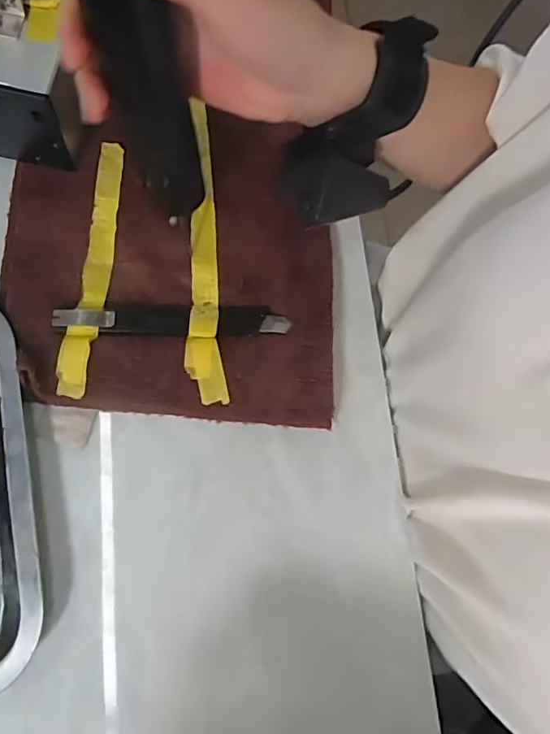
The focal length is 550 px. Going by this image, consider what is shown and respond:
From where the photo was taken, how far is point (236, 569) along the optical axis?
32.0 centimetres

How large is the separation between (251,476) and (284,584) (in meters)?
0.060

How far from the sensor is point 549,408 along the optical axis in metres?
0.209

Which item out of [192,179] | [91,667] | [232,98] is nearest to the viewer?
[232,98]

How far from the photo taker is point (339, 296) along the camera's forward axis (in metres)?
0.351

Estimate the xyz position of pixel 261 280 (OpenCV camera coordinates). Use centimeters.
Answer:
(-1.4, -5.6, 32.9)

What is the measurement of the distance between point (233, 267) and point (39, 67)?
0.504 ft

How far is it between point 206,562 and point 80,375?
125 millimetres

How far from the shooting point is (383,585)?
0.330 m

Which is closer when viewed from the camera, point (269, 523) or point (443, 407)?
point (443, 407)

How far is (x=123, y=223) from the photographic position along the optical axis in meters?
0.318

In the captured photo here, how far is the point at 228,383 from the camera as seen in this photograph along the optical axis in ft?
1.035

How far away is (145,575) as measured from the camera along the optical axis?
306 millimetres

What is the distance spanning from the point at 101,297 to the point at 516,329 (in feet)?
0.688

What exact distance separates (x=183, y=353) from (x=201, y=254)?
63 mm

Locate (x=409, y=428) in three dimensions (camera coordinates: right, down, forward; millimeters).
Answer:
(66, 29, 326)

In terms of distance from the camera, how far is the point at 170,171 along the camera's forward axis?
0.856 feet

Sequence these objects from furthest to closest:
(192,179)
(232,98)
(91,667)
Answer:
(91,667) → (192,179) → (232,98)

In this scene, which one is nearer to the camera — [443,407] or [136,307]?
[443,407]

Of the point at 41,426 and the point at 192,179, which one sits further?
the point at 41,426

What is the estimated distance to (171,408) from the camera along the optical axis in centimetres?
31.2

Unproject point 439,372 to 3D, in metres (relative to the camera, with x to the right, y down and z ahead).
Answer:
(0.071, -0.002, 0.279)

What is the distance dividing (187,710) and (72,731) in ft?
0.194
